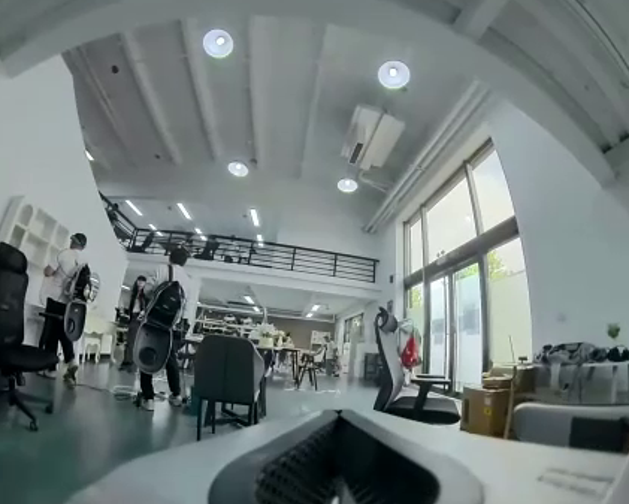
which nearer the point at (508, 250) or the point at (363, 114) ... the point at (508, 250)
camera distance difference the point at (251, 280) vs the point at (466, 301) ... 2.69 m
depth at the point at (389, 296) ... 5.56 m
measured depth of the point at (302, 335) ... 6.32 m
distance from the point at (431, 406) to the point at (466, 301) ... 2.80 m
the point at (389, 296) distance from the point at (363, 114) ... 4.22 m
